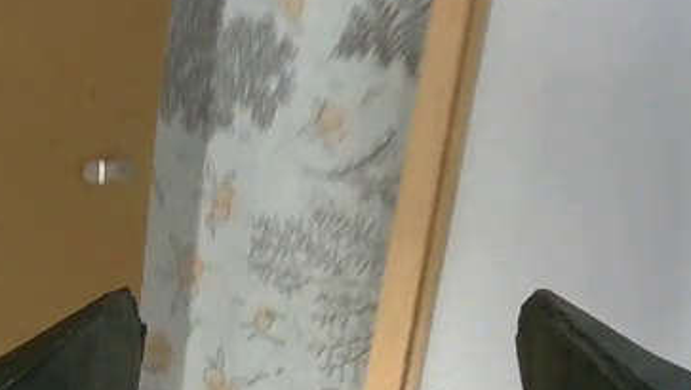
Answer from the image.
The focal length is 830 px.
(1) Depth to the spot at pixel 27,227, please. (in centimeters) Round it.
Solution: 27 centimeters
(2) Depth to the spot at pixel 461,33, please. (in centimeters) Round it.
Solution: 33 centimeters
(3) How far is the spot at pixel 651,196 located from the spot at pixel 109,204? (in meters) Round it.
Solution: 0.20 meters
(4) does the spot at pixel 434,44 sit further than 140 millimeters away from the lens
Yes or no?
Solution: yes
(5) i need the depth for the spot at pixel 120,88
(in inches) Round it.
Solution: 12 inches
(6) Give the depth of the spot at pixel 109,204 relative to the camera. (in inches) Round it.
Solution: 12 inches
